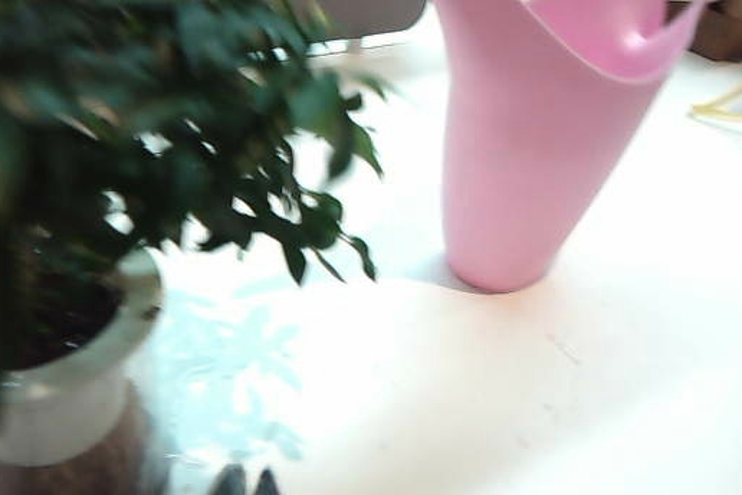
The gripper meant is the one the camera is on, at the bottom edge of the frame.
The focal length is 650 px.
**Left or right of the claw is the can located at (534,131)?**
Right.

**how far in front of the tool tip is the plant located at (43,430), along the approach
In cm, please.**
Approximately 12.5 cm.

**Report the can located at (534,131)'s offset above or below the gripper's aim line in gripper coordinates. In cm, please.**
Down 5.7 cm.

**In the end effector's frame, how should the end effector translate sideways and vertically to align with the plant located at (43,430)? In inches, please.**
Left 3.9 in and down 4.6 in.

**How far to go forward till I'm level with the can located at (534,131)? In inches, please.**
Approximately 12.0 in.

